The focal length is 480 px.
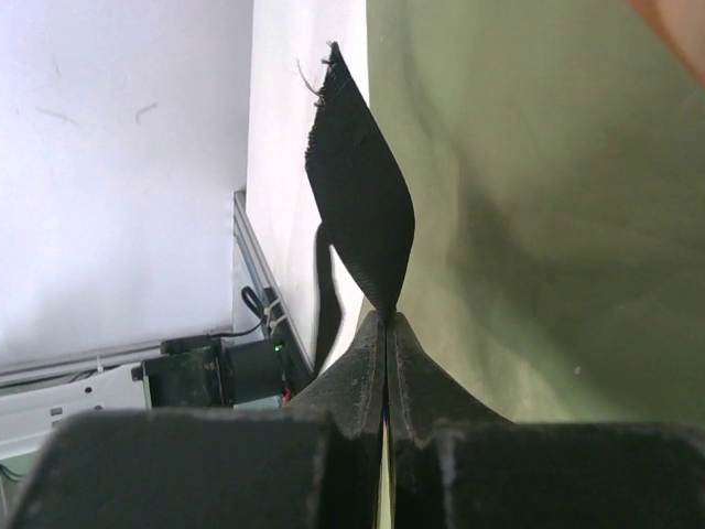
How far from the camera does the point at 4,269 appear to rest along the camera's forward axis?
67.5 centimetres

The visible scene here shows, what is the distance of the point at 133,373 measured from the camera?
0.442 metres

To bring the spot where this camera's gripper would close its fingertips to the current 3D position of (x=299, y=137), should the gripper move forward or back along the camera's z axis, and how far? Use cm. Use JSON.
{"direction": "forward", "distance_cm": 28.2}

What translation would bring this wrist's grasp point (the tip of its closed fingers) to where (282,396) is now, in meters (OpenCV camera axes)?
(-0.085, 0.124, 0.367)

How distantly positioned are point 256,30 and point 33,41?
23.9 cm

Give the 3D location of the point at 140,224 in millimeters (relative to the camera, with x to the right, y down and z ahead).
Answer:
(-303, -58, 709)

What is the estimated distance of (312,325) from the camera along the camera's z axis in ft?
1.487

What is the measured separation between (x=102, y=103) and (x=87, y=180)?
4.22 inches

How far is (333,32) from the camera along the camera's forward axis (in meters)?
0.337

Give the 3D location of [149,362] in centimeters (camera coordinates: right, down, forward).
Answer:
(-18.4, 8.9, 44.8)

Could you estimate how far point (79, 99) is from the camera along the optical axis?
1.929 feet

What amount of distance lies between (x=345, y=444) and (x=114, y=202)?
72.2 cm

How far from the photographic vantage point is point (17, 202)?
63.1 centimetres

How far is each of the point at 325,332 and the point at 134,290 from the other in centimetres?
47.1

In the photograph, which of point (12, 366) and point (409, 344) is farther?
point (12, 366)

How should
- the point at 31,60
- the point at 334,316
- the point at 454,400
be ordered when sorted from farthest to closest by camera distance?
the point at 31,60, the point at 334,316, the point at 454,400

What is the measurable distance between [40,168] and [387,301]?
64.1 centimetres

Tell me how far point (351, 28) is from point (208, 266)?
0.563 metres

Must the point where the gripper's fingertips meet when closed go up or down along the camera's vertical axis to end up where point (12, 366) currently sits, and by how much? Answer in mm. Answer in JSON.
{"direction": "down", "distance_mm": 139}

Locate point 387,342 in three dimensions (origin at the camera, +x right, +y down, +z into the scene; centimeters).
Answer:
(0.9, 1.9, 11.4)

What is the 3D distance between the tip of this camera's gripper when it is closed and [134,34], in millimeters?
570

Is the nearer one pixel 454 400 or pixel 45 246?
pixel 454 400

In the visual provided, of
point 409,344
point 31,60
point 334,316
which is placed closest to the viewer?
point 409,344

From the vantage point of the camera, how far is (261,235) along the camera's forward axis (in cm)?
61.0

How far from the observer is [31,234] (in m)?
0.661

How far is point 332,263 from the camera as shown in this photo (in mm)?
388

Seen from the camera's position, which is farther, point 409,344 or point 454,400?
point 409,344
